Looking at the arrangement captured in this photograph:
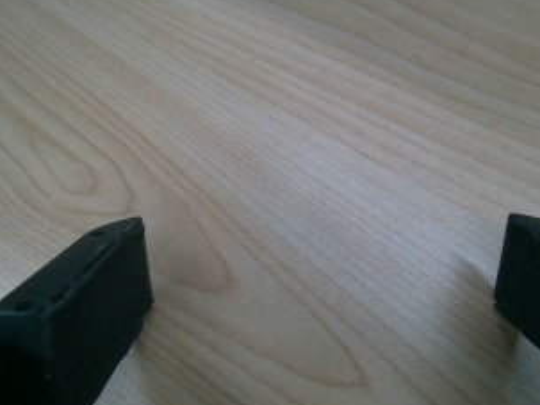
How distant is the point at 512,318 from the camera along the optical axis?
0.09m

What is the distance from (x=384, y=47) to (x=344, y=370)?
111mm

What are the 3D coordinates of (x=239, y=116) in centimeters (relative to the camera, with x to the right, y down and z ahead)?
(-1.0, -2.8, 12.7)

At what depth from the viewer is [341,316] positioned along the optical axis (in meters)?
0.10

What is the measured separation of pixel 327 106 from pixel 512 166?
6.0 cm

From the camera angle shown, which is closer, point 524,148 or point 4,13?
point 524,148

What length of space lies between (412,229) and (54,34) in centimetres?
14.5

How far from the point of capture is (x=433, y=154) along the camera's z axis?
0.12 metres

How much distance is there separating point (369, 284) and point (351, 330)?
0.01m

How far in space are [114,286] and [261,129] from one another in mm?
70

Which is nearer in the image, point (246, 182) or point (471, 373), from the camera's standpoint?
point (471, 373)

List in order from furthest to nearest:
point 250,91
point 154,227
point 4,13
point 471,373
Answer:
1. point 4,13
2. point 250,91
3. point 154,227
4. point 471,373

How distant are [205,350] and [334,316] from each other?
32mm

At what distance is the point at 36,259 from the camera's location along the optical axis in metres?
0.11

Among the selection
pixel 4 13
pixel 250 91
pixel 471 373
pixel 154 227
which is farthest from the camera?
pixel 4 13

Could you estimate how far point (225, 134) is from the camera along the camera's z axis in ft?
0.41

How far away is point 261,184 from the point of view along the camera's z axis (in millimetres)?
115

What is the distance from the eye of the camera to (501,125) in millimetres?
121

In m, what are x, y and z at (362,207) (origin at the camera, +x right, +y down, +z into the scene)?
(0.027, 0.002, 0.110)

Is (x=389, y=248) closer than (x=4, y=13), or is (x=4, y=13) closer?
(x=389, y=248)

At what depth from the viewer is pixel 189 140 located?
0.403 ft

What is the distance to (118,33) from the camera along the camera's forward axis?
0.483 ft

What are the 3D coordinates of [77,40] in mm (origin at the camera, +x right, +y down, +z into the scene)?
(-71, -60, 146)
